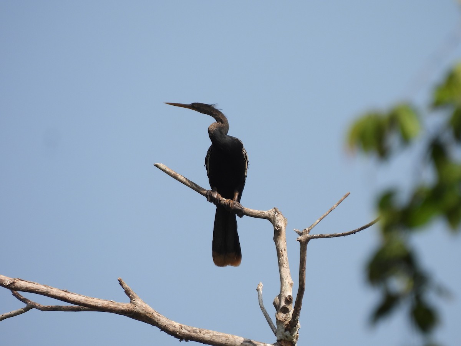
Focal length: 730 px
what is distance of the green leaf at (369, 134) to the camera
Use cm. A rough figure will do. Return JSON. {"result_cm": 129}
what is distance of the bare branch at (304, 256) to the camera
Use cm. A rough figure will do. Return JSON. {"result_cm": 213}
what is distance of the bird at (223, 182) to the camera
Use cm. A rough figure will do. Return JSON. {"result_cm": 281}
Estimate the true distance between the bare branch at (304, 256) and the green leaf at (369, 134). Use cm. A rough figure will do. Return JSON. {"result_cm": 90}
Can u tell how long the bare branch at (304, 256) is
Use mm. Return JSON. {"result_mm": 430}
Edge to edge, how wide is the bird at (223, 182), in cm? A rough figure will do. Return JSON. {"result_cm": 13}
